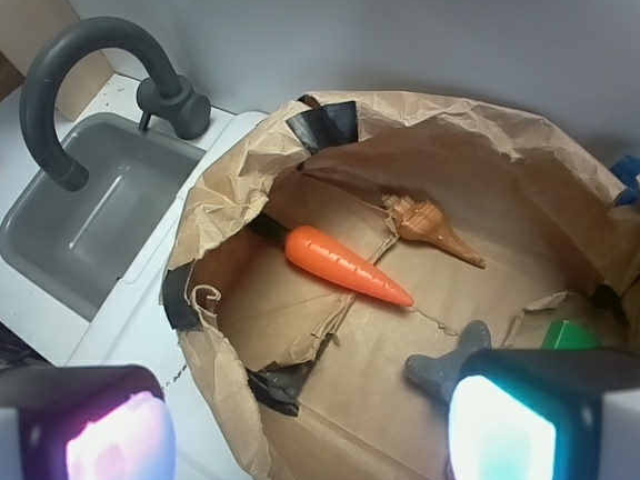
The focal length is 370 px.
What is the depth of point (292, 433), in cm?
23.0
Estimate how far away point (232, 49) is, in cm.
28.3
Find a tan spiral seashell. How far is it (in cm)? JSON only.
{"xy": [420, 220], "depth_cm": 24.9}
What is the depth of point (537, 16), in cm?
16.0
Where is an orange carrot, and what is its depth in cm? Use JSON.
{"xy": [312, 250], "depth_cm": 24.8}
